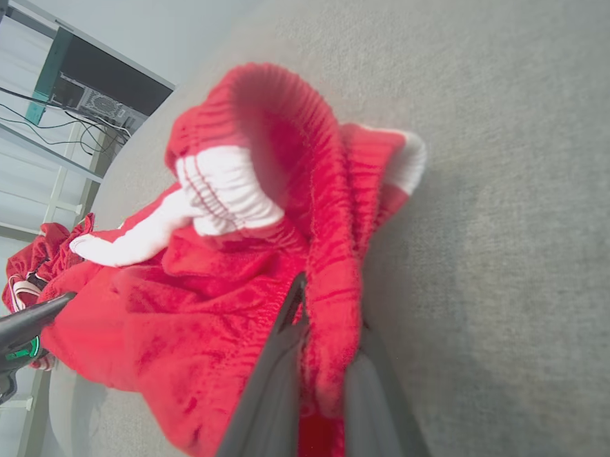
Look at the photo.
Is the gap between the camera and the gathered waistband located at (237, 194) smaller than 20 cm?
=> yes
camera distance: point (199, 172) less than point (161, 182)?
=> yes
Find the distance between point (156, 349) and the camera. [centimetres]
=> approximately 12.3 cm
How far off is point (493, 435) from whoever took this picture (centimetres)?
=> approximately 8.7 cm
